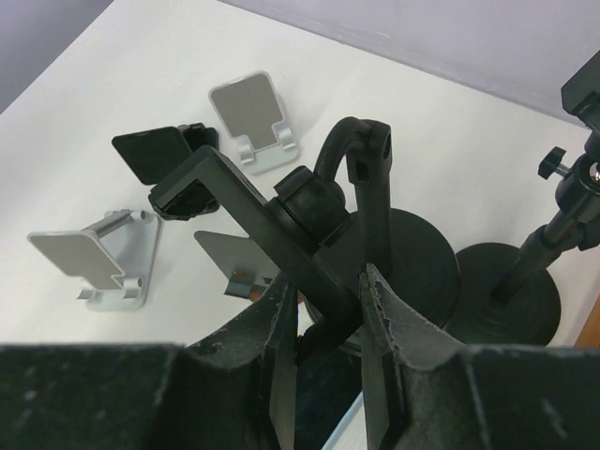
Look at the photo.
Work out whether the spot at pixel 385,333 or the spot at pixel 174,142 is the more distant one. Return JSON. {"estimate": "spot at pixel 174,142"}
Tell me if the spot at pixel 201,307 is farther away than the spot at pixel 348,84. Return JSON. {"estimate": false}
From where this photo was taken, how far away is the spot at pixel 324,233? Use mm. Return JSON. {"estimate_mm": 120}
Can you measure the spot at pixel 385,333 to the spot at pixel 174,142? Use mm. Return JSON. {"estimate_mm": 366}
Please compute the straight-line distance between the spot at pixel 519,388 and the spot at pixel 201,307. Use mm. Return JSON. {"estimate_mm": 421}
